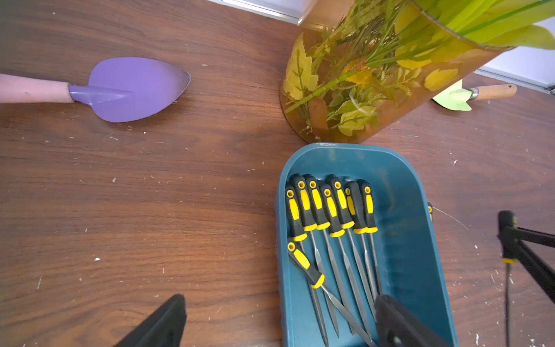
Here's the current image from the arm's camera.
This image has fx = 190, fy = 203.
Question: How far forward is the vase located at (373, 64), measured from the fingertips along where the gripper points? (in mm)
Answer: Ignoring sideways offset, the vase located at (373, 64) is ahead of the fingertips along the approach axis by 131 mm.

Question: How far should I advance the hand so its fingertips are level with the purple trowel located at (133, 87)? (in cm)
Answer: The purple trowel located at (133, 87) lies ahead of the gripper tips, along the gripper axis, by 17.9 cm.

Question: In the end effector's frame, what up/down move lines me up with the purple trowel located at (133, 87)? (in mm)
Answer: The up/down move of the end effector in its own frame that lines it up with the purple trowel located at (133, 87) is 83 mm up.

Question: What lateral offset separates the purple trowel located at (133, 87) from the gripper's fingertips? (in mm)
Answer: The left-right offset of the purple trowel located at (133, 87) with respect to the end effector is 161 mm left.

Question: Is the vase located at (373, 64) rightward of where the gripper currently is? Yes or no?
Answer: yes

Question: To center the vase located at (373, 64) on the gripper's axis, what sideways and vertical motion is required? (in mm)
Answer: To line the gripper up with the vase located at (373, 64) in its own frame, it should move 82 mm right and 101 mm up.

